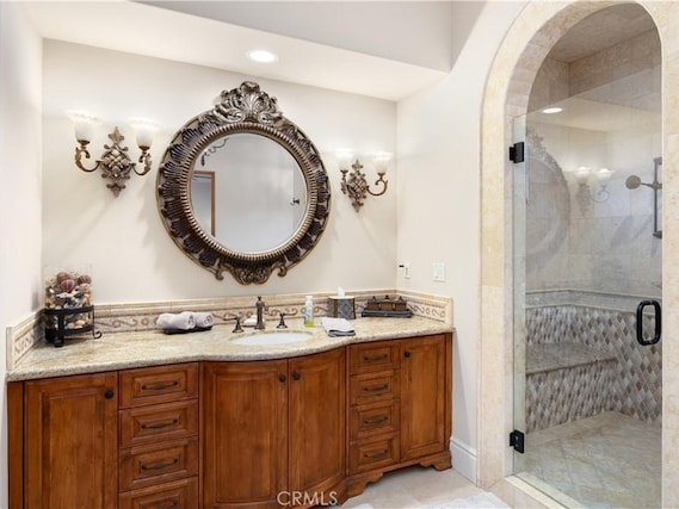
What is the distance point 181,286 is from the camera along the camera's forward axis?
2.67 meters

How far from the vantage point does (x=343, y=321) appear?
261 cm

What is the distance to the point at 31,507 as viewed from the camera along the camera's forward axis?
5.94ft

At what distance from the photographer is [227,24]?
85.5 inches

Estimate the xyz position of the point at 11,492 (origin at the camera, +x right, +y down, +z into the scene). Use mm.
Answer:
(-1292, 941, 1781)

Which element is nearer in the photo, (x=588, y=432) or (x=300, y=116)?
(x=588, y=432)

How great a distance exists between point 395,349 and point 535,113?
152 centimetres

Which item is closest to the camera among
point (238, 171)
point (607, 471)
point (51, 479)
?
point (51, 479)

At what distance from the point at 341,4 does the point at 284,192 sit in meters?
1.14

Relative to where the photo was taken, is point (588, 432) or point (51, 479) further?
point (588, 432)

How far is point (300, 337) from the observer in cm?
255

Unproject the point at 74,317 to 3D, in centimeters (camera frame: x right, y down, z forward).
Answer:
(-127, 30, 217)

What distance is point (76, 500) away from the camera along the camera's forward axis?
1873 mm

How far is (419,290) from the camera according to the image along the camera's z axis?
3031 millimetres

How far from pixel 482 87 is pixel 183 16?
1.59 metres

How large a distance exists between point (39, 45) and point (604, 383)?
3.68 m

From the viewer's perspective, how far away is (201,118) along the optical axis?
2.66 m

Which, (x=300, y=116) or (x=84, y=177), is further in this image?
(x=300, y=116)

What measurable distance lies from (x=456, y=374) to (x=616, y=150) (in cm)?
154

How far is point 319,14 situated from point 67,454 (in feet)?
7.86

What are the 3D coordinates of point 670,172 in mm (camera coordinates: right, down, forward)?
(1225, -305, 1588)

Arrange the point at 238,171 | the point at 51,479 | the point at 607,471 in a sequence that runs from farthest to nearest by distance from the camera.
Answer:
the point at 238,171 > the point at 607,471 > the point at 51,479

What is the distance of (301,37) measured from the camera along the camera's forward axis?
7.64ft
